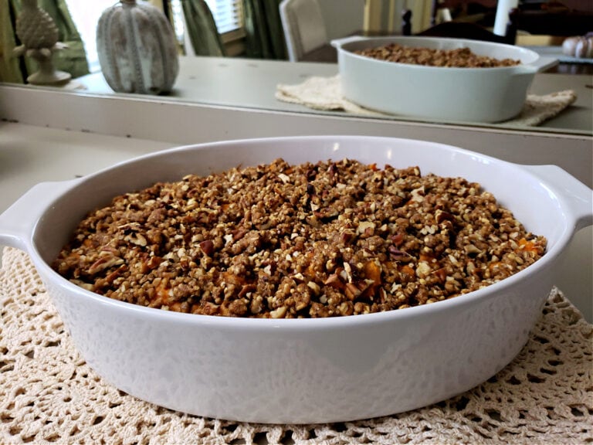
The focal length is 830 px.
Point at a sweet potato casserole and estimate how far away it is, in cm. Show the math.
Position in the image: (296, 240)
Opposite edges: (61, 252), (540, 236)
Apparent size = sqrt((540 - 61)**2 + (252 - 236)**2) = 479 px
Real size ~ 28.5 cm
Depth = focal length * real size / apparent size = 830 * 28.5 / 479 = 49.4 cm
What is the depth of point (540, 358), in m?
0.476
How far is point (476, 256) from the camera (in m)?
0.492
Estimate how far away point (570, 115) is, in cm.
65.1
